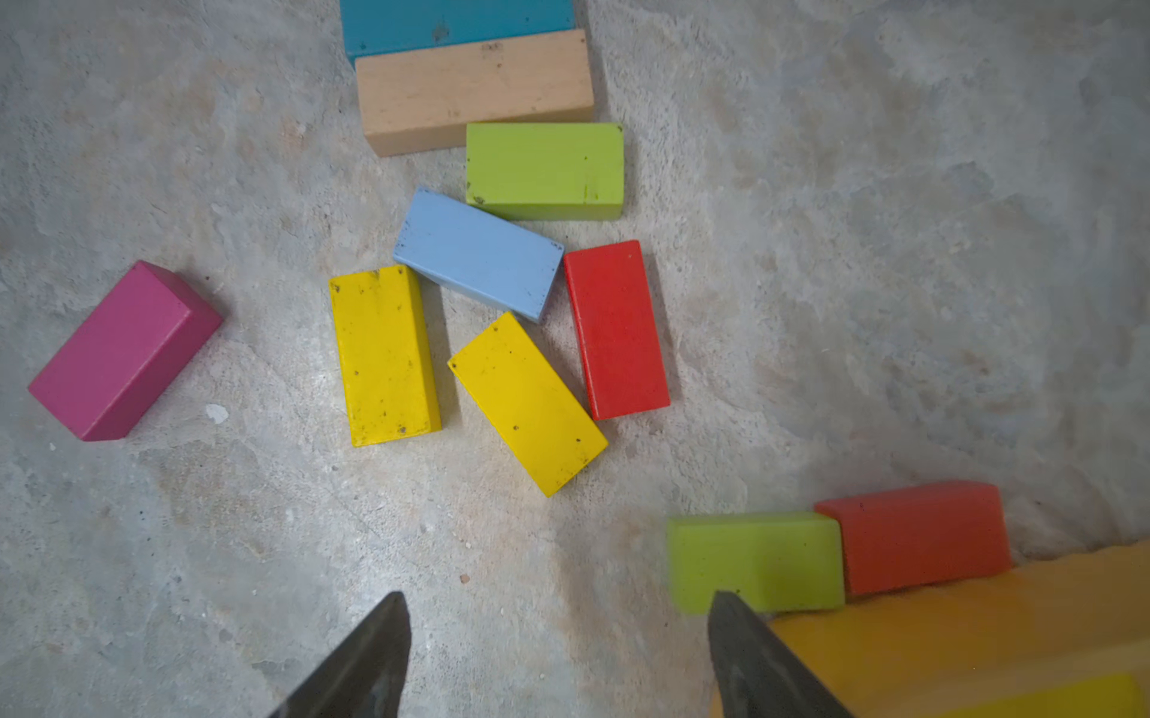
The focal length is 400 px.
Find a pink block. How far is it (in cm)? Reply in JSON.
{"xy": [114, 367], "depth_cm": 15.1}
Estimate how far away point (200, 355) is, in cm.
16.6
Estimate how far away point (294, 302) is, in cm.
16.8
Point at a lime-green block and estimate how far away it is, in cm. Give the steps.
Position in the image: (545, 170)
Endpoints: (466, 171), (623, 171)
Size in pixels = 623 - 466 = 157 px
Physical size ≈ 6.1 cm
Distance = focal length * physical size / size in pixels = 400 * 6.1 / 157 = 15.5 cm
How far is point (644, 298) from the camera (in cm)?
15.4
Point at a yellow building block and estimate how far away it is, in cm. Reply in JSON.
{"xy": [928, 651], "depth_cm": 11.2}
